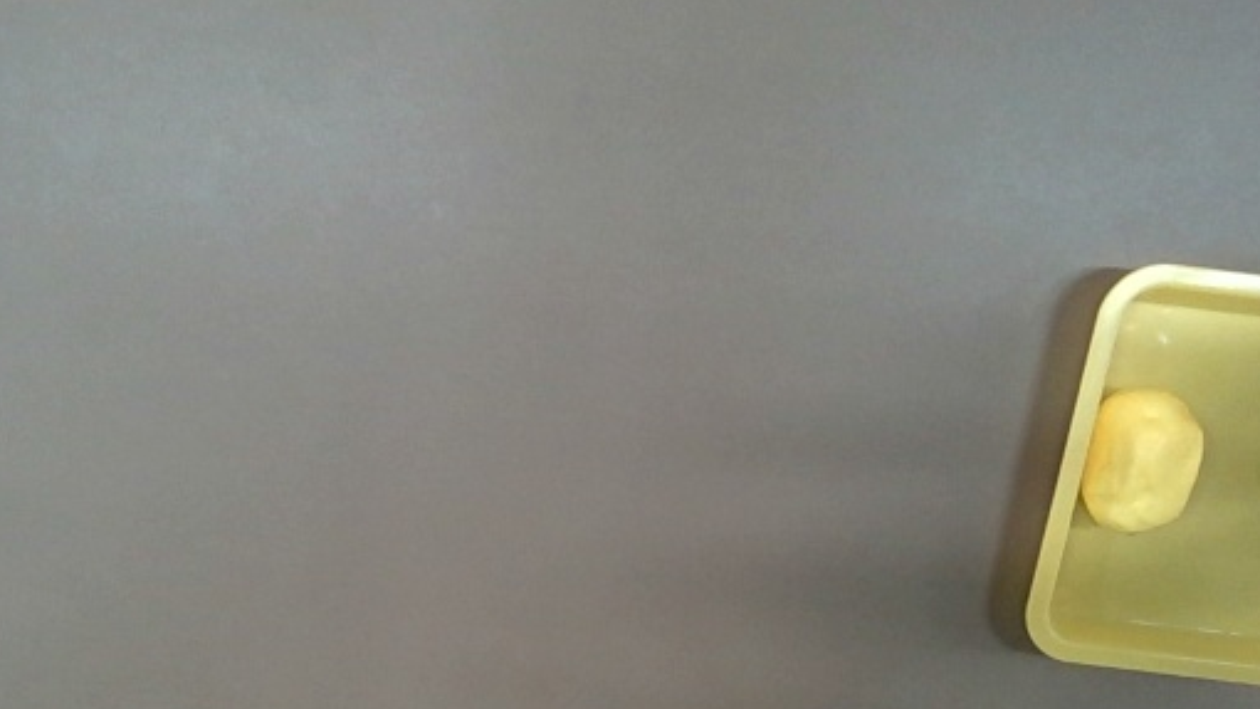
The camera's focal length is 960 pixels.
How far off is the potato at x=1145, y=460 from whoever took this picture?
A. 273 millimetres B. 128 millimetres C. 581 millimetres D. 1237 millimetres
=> C.
